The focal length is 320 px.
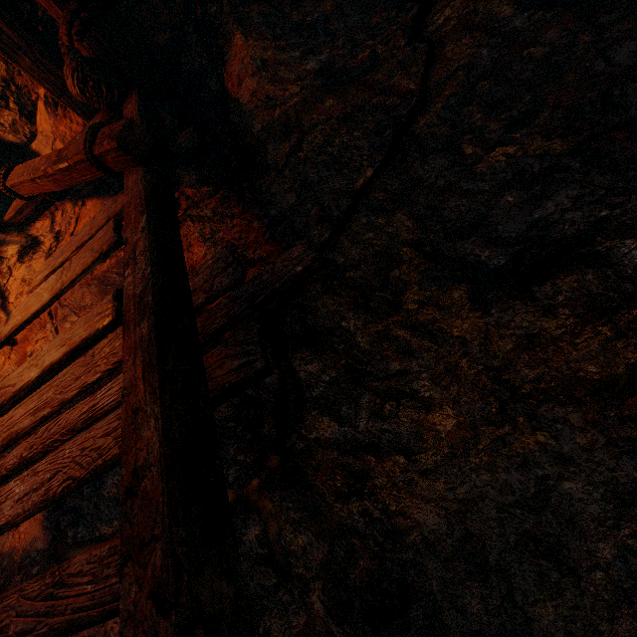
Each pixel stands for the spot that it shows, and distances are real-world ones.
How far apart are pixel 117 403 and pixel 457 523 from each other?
161 centimetres

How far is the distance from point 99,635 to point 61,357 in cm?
149

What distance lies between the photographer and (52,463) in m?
1.64

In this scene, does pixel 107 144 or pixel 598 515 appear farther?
pixel 107 144

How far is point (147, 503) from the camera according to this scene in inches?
35.1

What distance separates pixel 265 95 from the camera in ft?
6.77

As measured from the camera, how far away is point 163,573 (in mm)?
791

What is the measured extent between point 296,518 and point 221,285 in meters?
1.23

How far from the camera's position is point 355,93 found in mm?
2027

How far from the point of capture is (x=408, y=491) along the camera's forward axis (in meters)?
1.30

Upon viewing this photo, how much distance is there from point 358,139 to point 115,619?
292 cm

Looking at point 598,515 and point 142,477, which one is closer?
point 142,477

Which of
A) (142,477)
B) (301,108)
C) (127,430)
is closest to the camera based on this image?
(142,477)

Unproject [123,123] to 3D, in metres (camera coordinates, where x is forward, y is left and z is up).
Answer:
(1.64, 1.00, 1.00)

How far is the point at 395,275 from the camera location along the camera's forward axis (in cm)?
157

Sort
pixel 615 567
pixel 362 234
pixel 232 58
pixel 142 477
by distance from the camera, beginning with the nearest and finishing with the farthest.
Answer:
1. pixel 142 477
2. pixel 615 567
3. pixel 362 234
4. pixel 232 58

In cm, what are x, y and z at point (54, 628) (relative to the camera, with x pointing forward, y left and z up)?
(122, 102, -119)

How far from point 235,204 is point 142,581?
1906 millimetres

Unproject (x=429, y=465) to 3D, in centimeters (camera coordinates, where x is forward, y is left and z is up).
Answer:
(131, -46, -60)

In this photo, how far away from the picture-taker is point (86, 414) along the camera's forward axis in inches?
65.2

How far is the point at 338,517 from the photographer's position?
4.70 feet

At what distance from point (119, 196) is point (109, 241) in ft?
1.43

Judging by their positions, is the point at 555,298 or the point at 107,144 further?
the point at 107,144
